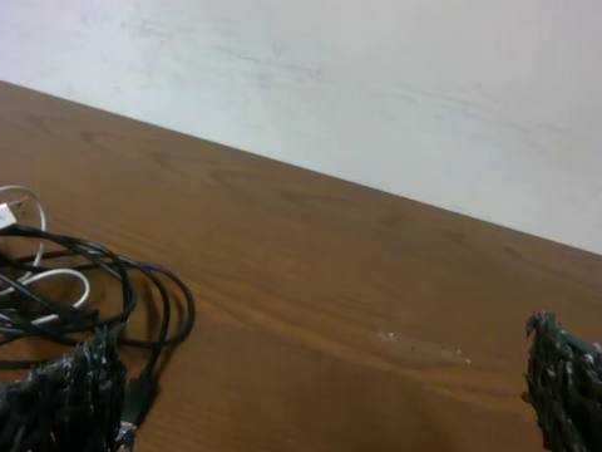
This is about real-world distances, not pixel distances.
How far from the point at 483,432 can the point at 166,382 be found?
22.9 centimetres

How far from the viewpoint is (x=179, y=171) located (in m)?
0.55

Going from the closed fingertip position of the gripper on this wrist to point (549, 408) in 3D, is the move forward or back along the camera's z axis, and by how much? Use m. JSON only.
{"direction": "back", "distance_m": 0.017}

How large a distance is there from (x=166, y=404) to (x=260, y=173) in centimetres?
37.5

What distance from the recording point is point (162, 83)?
0.63 m

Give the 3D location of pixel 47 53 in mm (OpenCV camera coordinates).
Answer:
(-404, -275, 657)

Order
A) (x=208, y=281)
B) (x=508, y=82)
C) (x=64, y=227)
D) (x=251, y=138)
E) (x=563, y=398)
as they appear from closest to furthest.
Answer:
(x=563, y=398) → (x=208, y=281) → (x=64, y=227) → (x=508, y=82) → (x=251, y=138)

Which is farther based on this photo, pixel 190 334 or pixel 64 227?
pixel 64 227

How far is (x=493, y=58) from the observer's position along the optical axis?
50.8 centimetres

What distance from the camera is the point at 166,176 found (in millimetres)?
530

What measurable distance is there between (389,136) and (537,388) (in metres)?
0.53

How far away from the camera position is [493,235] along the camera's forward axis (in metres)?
0.56

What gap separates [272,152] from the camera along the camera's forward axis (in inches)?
25.20

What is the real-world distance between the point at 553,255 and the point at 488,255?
113mm

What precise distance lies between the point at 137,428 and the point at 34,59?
660 mm

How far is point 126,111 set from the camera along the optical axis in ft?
2.20

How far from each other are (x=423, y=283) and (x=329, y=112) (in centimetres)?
29.0

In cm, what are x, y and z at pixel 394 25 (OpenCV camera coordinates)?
(12.2, -26.0, 51.9)

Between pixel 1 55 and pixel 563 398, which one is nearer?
pixel 563 398

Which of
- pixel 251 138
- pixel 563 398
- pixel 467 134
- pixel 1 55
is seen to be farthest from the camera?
pixel 1 55

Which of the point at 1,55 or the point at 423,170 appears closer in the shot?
the point at 423,170

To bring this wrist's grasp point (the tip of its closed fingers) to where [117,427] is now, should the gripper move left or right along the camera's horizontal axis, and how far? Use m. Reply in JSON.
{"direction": "left", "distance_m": 0.046}

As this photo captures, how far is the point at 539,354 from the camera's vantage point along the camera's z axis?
8.5 centimetres

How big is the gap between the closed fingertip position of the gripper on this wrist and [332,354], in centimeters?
24.5

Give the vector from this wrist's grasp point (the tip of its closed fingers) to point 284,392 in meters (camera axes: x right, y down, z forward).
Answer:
(-0.016, 0.084, 0.197)

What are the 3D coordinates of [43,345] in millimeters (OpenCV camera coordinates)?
(-179, 84, 289)

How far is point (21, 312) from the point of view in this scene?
28.8cm
